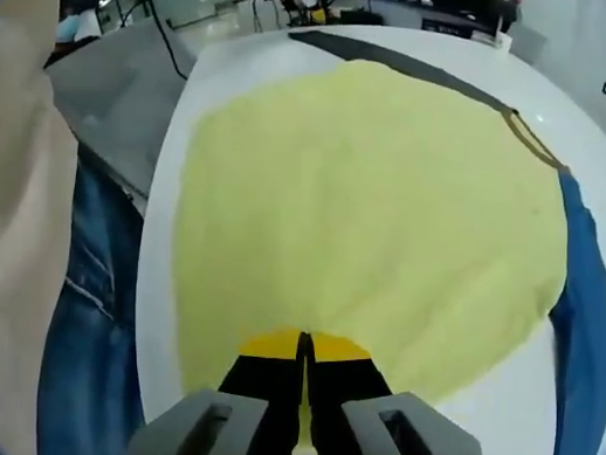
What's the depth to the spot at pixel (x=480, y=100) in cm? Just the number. 25.8
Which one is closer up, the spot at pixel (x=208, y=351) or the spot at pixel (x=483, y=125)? spot at pixel (x=208, y=351)
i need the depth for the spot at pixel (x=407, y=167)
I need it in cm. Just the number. 18.6
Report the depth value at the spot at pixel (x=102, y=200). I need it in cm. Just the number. 15.3
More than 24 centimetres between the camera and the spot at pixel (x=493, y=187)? No
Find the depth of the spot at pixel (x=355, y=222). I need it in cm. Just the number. 16.1
